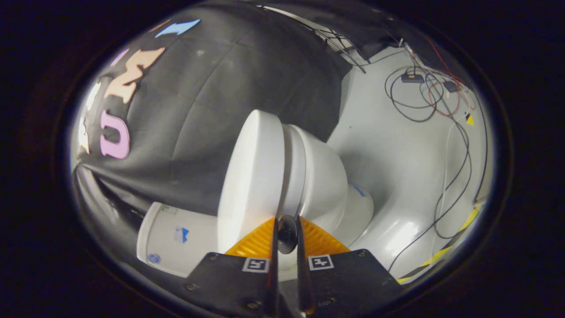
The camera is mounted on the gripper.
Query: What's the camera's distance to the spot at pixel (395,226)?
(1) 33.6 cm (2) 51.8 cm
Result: (1)
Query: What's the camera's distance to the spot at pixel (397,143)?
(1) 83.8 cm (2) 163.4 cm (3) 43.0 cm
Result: (3)
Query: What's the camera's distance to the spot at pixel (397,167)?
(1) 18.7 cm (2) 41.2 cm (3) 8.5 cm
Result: (2)
